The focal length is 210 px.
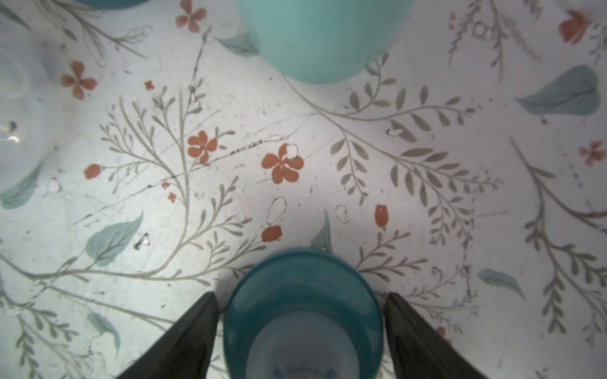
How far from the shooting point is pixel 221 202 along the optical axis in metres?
0.094

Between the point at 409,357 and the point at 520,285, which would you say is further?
the point at 520,285

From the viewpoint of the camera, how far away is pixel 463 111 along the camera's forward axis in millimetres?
89

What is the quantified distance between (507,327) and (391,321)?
0.203 ft

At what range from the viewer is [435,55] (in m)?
0.088

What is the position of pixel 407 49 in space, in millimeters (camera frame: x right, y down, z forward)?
(44, -53, 88)

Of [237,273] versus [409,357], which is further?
[237,273]

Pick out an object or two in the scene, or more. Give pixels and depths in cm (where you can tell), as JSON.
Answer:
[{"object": "loose mint-green domed plastic cap", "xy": [324, 39]}, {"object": "floral-printed tabletop", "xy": [426, 148], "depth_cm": 9.0}]

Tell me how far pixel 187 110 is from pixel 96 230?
0.066m

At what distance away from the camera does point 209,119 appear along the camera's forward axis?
9.1cm

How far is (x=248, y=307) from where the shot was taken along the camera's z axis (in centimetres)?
8.4

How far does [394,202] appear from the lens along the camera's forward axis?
92 millimetres

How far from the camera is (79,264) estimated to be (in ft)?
0.321

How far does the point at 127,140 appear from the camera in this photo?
0.092 m

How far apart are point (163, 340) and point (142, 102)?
0.086 m

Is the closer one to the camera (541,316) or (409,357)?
(409,357)

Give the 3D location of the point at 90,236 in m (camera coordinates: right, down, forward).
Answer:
(-0.096, 0.021, 0.096)

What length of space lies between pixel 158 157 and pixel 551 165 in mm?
171
